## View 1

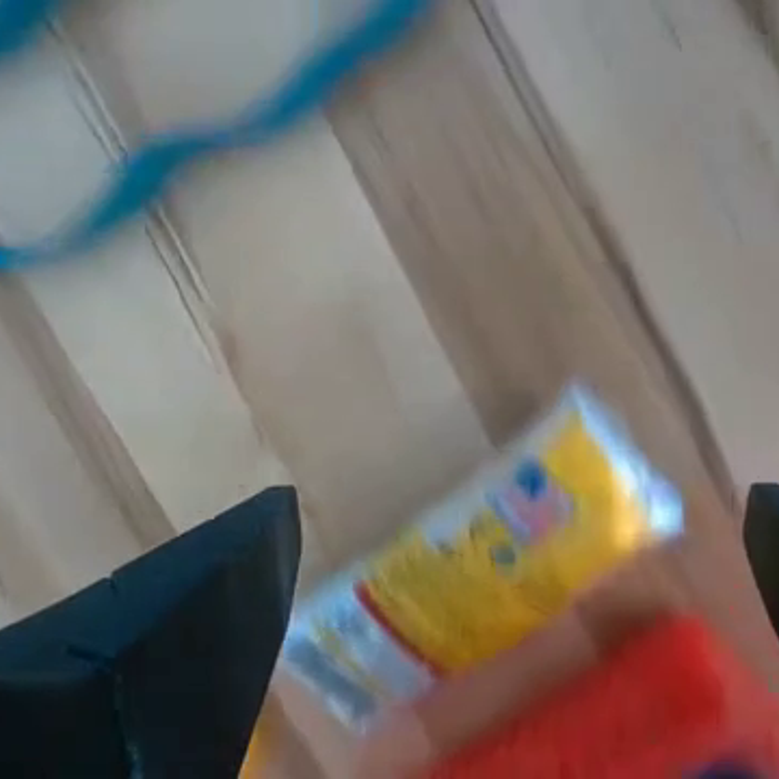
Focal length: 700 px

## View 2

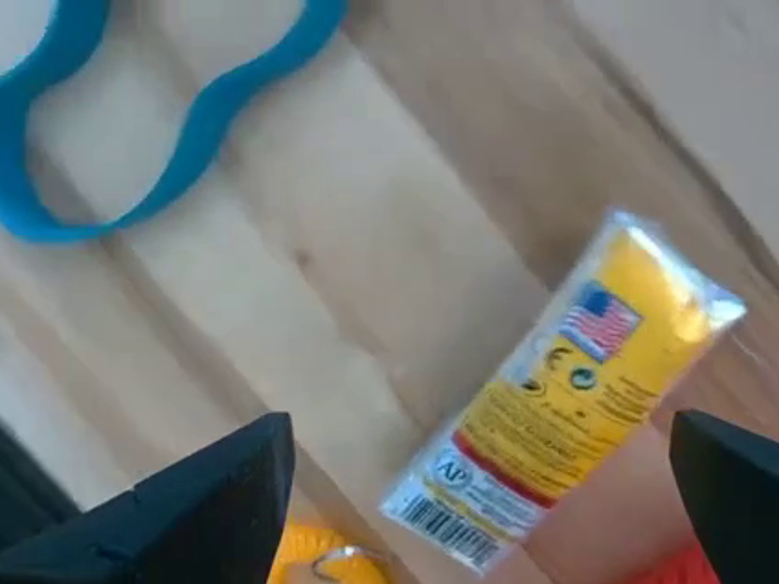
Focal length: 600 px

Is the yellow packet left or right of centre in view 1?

right

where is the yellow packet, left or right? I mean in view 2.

right

